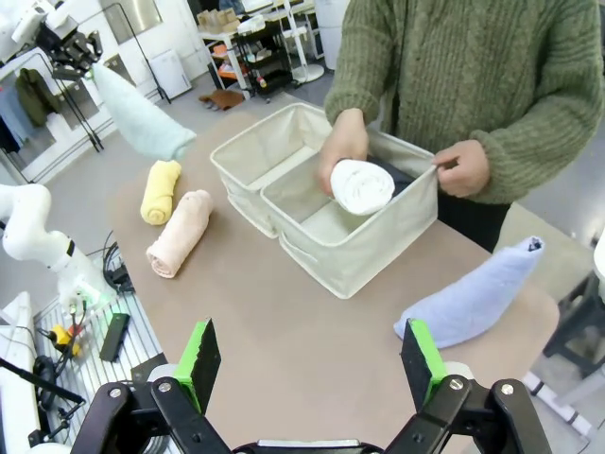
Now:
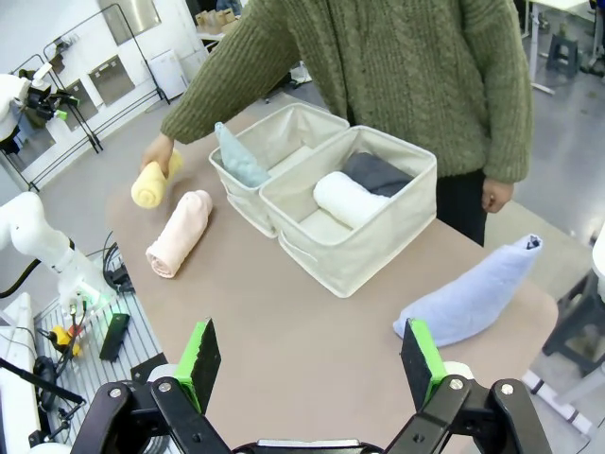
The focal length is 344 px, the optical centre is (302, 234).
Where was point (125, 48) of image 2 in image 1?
[126, 47]
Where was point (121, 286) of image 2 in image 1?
[121, 285]
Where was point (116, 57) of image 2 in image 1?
[117, 56]
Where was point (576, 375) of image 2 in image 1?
[576, 377]
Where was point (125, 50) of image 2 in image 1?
[126, 49]
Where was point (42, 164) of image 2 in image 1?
[42, 162]
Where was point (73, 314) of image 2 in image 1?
[73, 313]
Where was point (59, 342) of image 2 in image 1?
[58, 342]
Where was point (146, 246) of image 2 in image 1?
[147, 246]
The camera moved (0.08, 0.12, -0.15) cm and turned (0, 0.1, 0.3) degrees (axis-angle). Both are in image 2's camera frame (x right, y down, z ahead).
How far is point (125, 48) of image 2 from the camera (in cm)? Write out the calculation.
Same point in image 1: (126, 47)
Lens distortion: too large to triangulate
Estimated depth ≈ 341.9 cm
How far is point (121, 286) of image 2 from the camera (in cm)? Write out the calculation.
Same point in image 1: (121, 285)
Lens distortion: too large to triangulate
Estimated depth ≈ 95.9 cm
